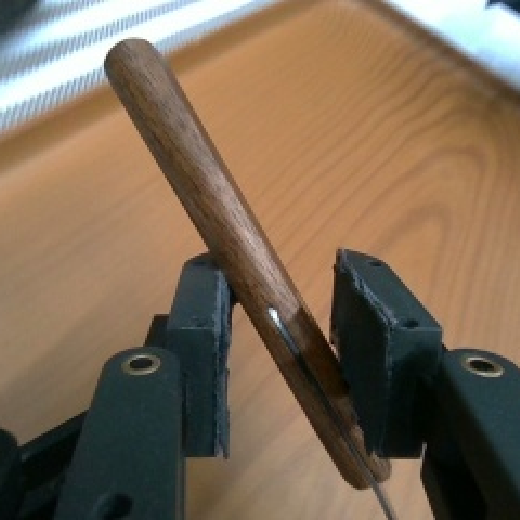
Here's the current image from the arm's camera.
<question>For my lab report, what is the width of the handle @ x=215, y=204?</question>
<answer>1.1 cm.</answer>
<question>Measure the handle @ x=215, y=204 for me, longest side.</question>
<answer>9.6 cm.</answer>
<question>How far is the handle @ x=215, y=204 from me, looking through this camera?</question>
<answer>8.8 cm.</answer>
